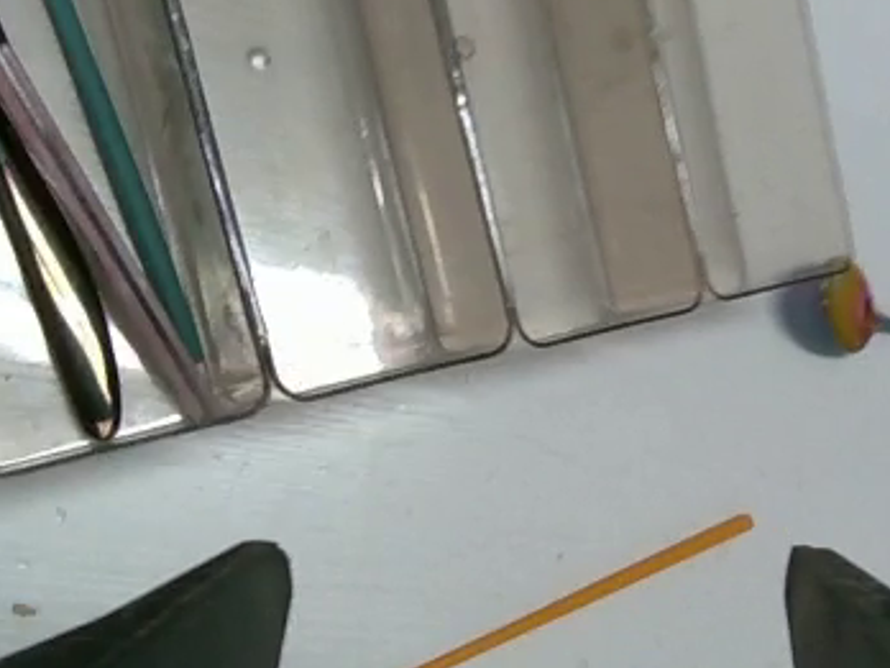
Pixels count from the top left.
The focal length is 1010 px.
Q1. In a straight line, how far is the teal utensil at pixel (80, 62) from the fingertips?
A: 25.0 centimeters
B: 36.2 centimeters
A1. A

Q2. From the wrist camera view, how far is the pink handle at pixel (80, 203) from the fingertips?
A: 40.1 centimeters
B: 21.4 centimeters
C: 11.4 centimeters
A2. B

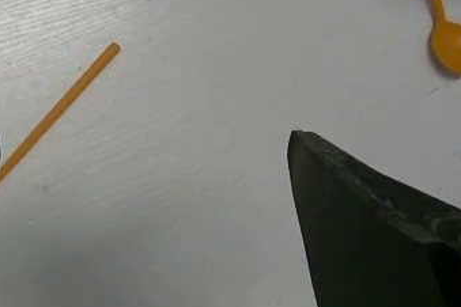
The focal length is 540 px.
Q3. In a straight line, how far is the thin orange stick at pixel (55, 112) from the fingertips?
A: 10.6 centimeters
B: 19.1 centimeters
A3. B

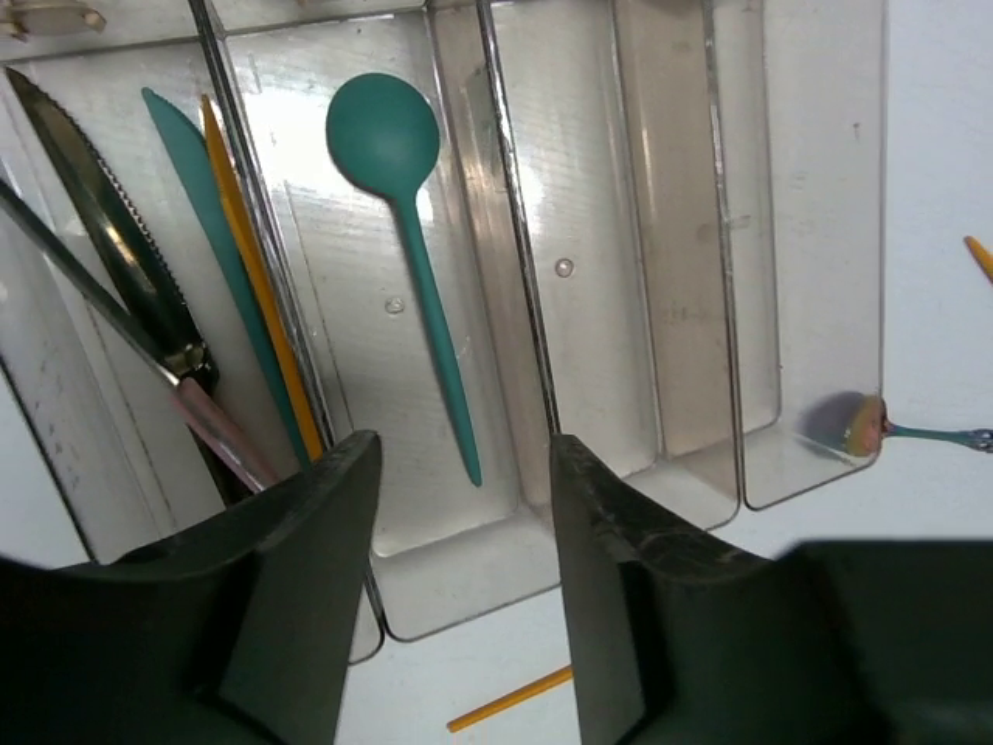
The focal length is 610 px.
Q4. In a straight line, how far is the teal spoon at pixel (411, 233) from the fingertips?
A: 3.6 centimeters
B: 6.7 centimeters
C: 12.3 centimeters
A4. C

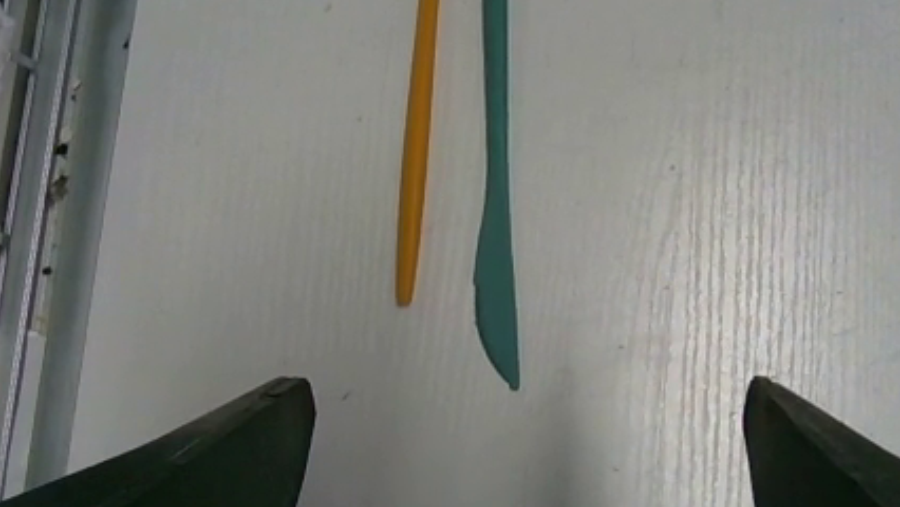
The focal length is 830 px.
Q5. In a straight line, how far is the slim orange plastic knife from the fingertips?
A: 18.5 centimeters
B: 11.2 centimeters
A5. A

